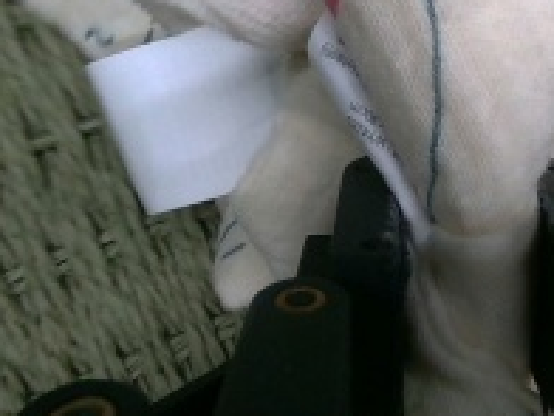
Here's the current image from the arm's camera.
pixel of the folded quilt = Not visible
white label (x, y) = [171, 117]
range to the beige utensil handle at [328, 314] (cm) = No beige utensil handle visible
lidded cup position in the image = No lidded cup visible
